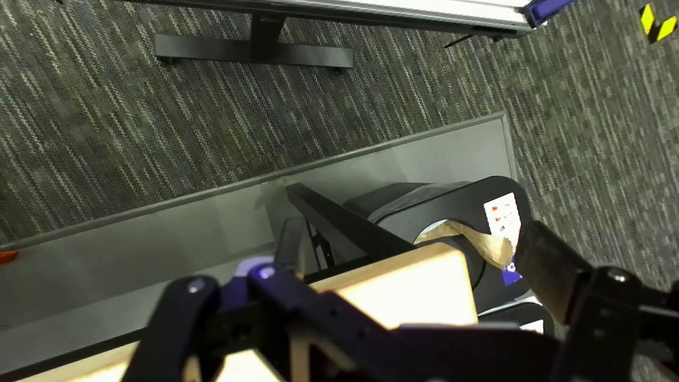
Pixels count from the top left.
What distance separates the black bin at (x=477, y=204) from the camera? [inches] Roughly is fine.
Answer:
35 in
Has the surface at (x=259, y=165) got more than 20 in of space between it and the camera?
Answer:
yep
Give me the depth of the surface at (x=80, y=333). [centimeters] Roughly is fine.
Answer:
117 cm
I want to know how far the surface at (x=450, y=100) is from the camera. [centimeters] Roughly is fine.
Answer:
142 cm
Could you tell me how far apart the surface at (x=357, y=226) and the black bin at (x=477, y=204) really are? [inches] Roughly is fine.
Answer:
17 in
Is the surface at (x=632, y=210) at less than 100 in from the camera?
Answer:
yep
